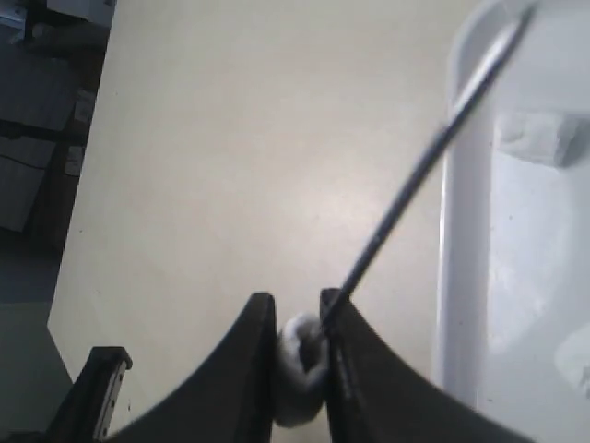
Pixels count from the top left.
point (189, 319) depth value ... 0.393 m.
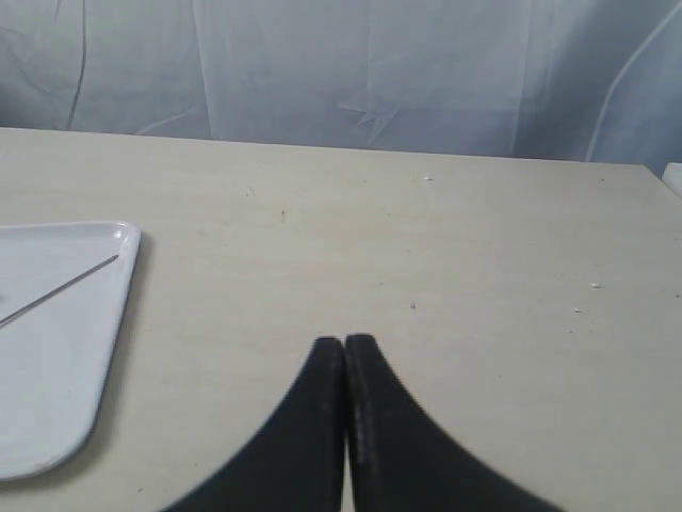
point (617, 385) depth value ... 0.355 m.
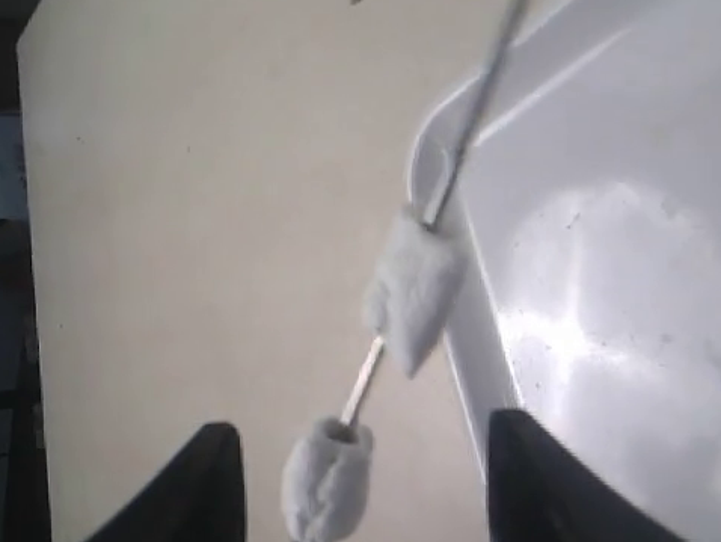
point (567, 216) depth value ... 0.221 m.
